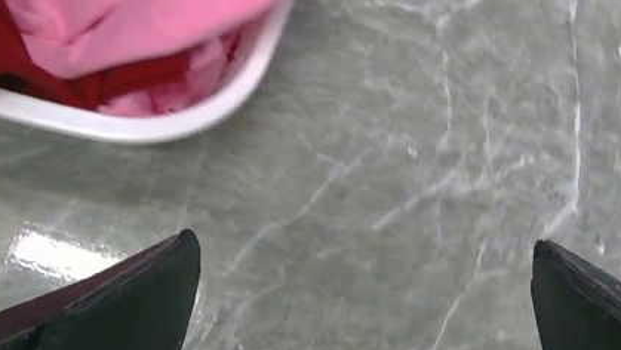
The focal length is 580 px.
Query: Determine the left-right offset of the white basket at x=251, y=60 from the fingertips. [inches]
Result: 2.6 in to the left
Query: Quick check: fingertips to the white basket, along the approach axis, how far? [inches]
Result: 6.2 in
